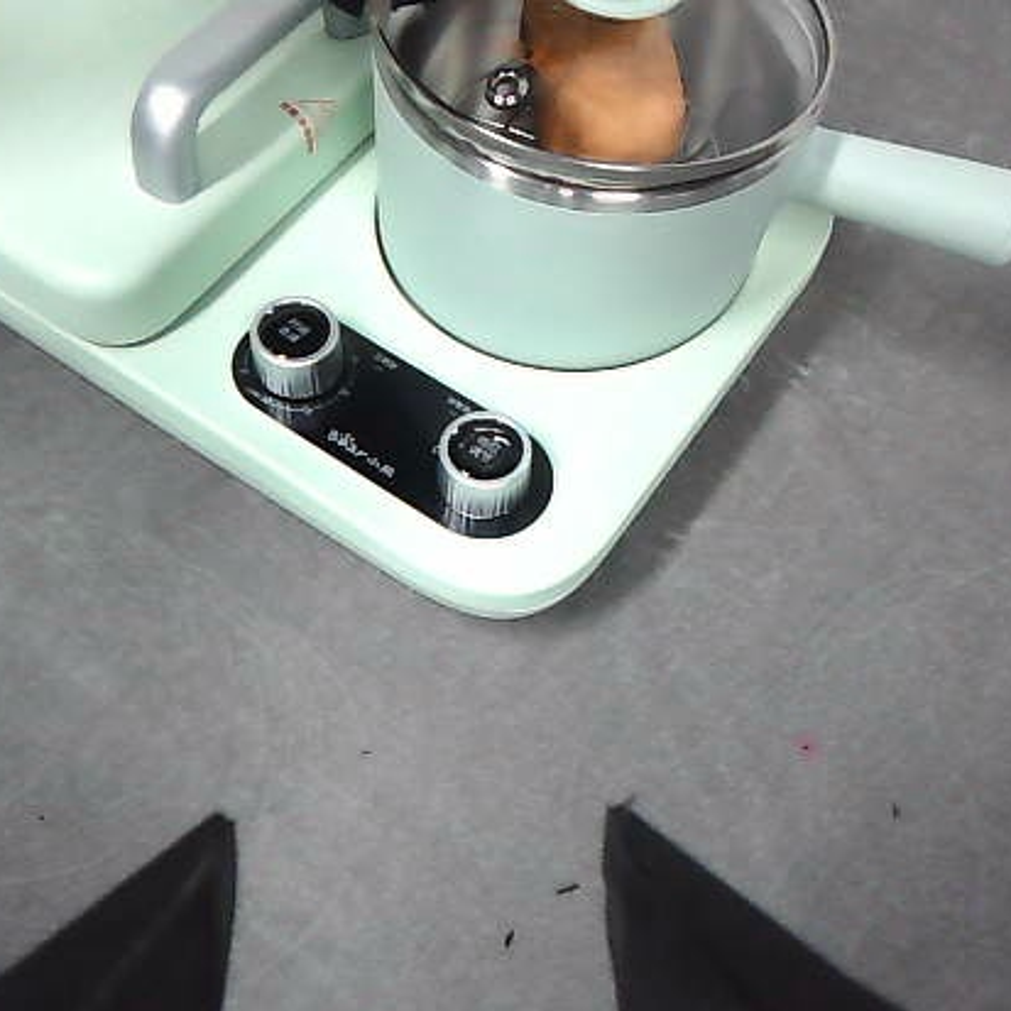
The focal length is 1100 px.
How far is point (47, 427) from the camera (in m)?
0.473
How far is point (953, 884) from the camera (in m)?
0.391
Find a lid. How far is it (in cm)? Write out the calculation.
Position in the image: (588, 91)
Edge pixels: (402, 95), (823, 95)
Apparent size = 823 - 402 = 421 px
Real size ~ 13.7 cm
Depth = focal length * real size / apparent size = 1100 * 13.7 / 421 = 35.8 cm
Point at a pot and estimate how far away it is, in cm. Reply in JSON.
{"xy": [552, 258], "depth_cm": 36.9}
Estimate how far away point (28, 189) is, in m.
0.414
